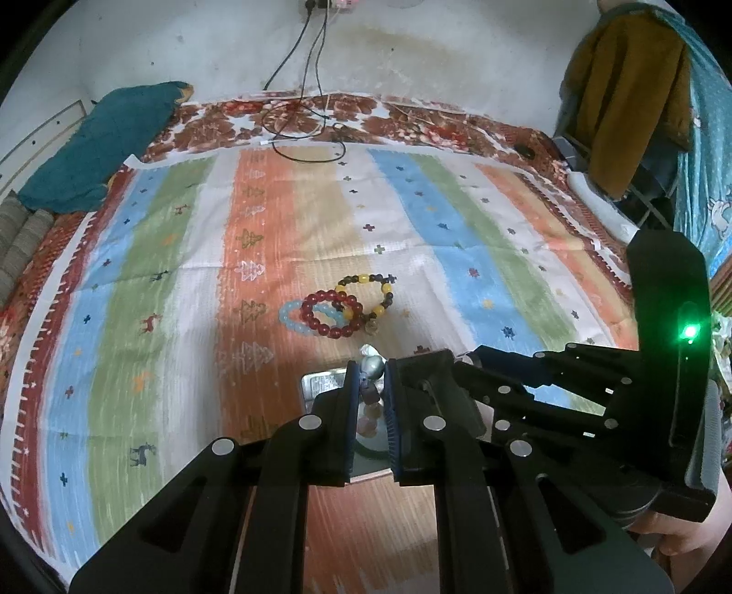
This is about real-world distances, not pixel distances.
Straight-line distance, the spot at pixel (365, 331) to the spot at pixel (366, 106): 82.7 centimetres.
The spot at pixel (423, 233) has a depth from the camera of 45.9 centimetres.
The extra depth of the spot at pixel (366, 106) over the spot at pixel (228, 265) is 43.8 centimetres.
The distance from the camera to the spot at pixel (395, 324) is 34.1 centimetres.
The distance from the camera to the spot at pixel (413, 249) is 42.7 centimetres.
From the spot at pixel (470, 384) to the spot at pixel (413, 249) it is 30.1 centimetres.
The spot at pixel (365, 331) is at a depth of 32.6 centimetres.
